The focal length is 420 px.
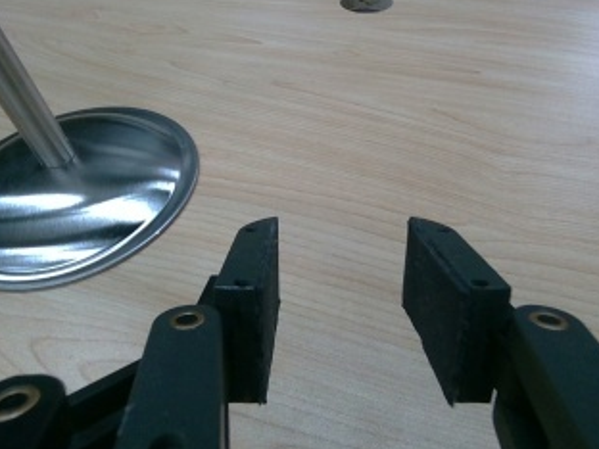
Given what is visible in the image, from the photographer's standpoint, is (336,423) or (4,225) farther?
(4,225)

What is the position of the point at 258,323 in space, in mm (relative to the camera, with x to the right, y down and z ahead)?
(-7, 18, 74)

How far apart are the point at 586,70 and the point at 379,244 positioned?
0.228 metres

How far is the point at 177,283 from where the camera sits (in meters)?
0.199

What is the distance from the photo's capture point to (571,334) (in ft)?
0.209

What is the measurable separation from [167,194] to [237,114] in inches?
3.32

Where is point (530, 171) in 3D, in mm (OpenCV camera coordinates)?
(132, -30, 234)

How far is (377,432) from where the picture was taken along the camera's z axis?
0.498 ft

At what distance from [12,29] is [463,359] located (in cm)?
47.8

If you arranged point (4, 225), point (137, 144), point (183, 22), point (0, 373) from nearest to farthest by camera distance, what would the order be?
point (0, 373)
point (4, 225)
point (137, 144)
point (183, 22)

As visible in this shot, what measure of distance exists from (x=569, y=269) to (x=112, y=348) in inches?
8.22

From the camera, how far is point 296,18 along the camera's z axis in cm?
37.4

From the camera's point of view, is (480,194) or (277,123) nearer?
(480,194)

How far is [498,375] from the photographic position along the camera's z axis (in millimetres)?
74

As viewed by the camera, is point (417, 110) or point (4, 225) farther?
point (417, 110)

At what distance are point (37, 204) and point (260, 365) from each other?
0.669 feet

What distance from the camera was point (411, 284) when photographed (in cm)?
10.3

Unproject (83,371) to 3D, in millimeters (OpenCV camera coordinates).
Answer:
(-89, 61, 173)

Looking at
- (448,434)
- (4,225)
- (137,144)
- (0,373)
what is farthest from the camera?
(137,144)

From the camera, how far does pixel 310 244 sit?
0.209m

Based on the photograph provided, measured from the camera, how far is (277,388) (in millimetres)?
165

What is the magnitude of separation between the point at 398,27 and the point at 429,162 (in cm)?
17.2

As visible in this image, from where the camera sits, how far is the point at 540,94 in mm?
281
